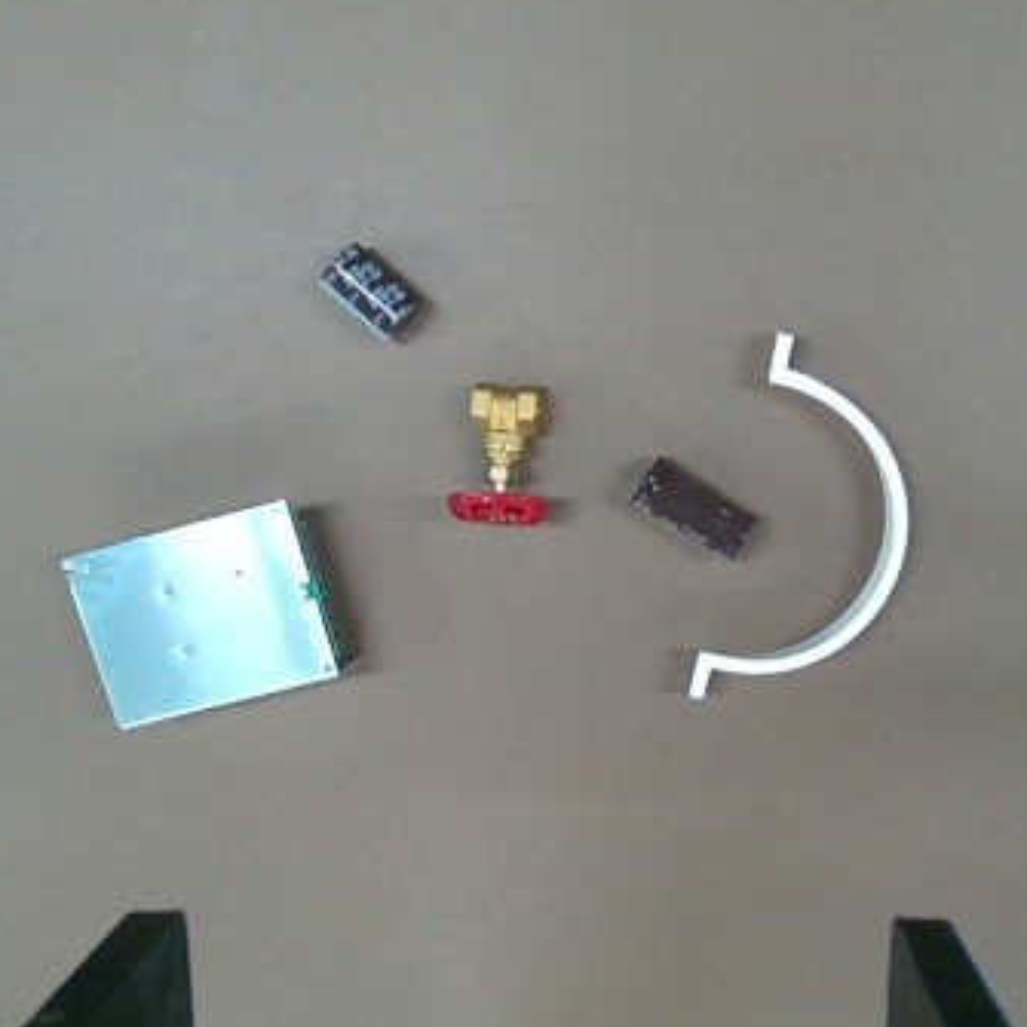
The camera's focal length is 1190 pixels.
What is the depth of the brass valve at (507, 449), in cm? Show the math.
Actual size: about 5.3 cm
Edges: (507, 387), (507, 488)
Size in pixels = 488 - 387 = 101 px
Depth = focal length * actual size / size in pixels = 1190 * 5.3 / 101 = 62.4 cm
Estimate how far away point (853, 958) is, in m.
0.682
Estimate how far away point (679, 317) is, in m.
0.630
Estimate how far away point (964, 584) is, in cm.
64.3
